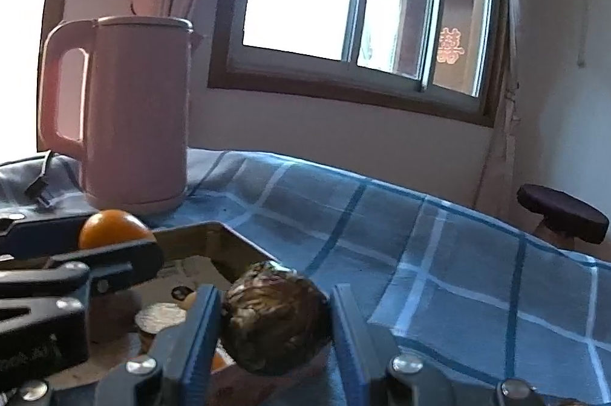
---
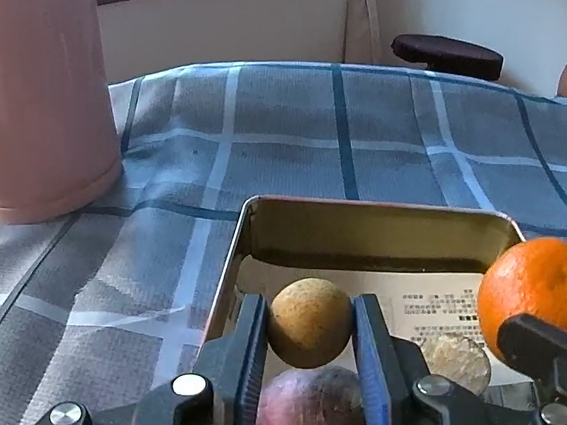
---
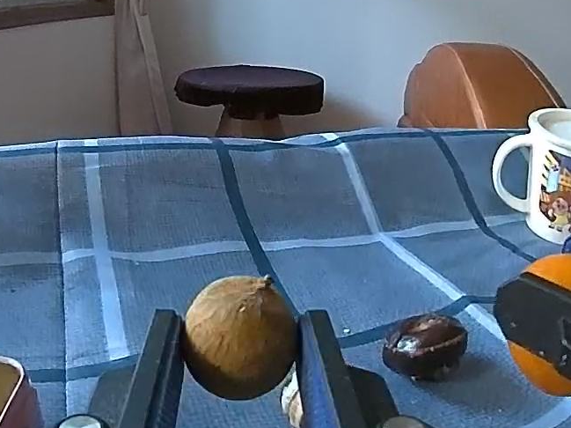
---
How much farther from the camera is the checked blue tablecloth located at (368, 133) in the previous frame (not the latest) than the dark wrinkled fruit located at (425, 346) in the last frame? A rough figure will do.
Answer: 12 centimetres
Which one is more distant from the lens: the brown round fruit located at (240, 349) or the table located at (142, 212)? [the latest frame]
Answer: The table
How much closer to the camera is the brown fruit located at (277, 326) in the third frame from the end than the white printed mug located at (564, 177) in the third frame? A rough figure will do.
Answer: 27 centimetres
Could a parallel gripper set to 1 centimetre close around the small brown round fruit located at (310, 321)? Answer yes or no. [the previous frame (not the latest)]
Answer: No
